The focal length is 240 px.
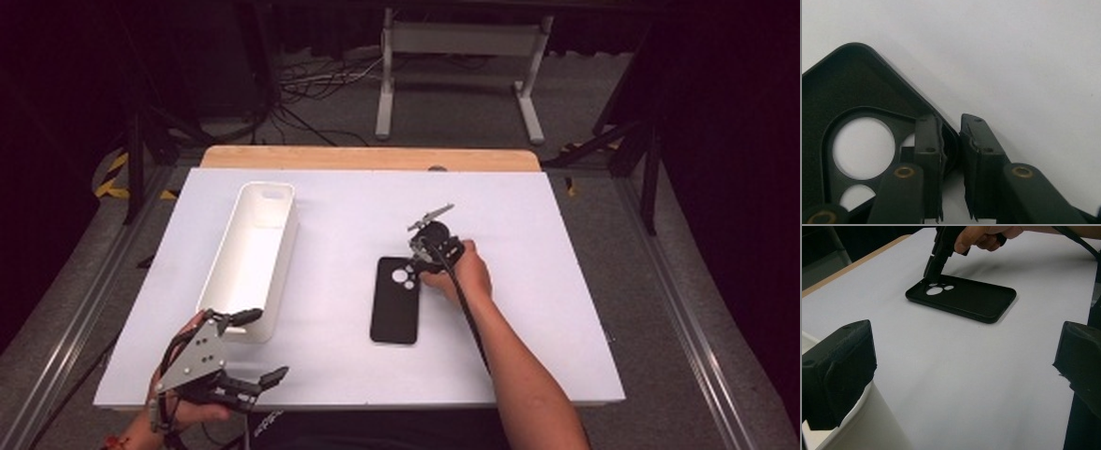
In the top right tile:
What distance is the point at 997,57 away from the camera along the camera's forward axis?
131 mm

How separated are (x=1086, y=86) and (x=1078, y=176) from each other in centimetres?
4.7

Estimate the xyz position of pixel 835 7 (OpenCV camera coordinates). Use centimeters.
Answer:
(-6.6, -5.9, 13.1)

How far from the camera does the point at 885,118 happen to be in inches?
3.72

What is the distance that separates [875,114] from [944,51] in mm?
55

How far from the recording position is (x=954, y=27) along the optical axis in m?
0.134

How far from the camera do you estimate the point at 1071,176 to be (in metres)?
0.116

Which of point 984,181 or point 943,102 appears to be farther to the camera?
point 943,102

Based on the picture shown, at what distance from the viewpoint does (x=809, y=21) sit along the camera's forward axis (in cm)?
12.6

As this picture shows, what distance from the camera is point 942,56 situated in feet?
0.419

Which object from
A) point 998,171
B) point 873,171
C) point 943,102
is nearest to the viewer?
point 998,171

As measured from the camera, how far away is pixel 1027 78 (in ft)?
0.422

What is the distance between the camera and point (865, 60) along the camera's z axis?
98 millimetres

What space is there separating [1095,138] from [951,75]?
7.6 cm

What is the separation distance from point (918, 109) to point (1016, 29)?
0.078 m

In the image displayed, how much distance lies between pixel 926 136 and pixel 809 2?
112 millimetres

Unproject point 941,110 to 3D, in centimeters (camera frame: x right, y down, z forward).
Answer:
(-0.5, -0.1, 11.6)

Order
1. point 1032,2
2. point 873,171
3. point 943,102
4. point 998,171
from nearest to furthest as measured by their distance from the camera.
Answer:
point 998,171 < point 873,171 < point 943,102 < point 1032,2

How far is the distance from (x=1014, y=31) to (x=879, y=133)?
92 millimetres

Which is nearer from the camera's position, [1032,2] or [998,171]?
[998,171]

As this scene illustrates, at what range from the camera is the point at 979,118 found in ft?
0.336

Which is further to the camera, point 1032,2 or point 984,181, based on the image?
point 1032,2

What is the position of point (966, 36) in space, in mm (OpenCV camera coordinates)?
(8, -41, 133)
